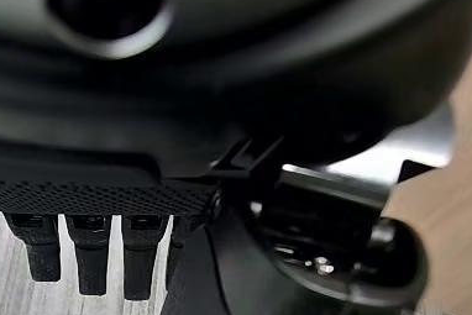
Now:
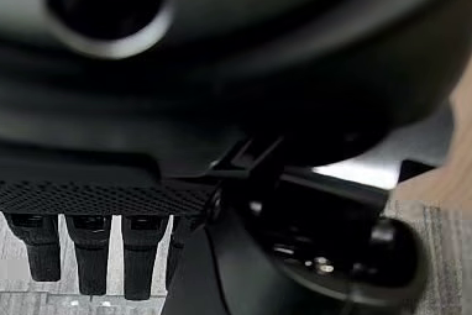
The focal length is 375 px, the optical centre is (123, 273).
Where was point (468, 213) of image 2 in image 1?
hidden
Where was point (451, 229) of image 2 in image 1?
hidden
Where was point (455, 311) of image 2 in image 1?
out of view
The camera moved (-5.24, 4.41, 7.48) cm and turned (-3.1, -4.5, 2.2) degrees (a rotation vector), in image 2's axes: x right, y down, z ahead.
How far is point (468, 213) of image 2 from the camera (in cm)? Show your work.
Match in image 1: hidden, so can't triangulate
Depth ≈ 46.9 cm
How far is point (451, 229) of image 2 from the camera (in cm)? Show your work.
Match in image 1: hidden, so can't triangulate
Depth ≈ 49.7 cm
